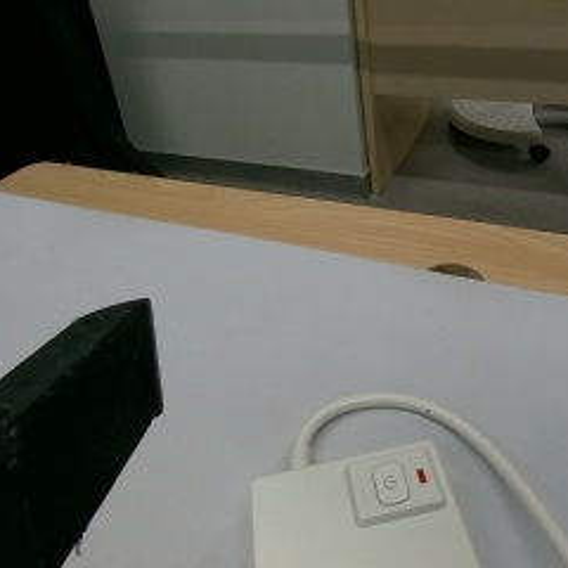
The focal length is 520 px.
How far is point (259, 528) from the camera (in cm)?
21.1
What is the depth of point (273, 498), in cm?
22.0
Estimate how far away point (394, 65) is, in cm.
133.7
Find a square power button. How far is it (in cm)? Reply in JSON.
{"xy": [394, 481], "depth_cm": 21.7}
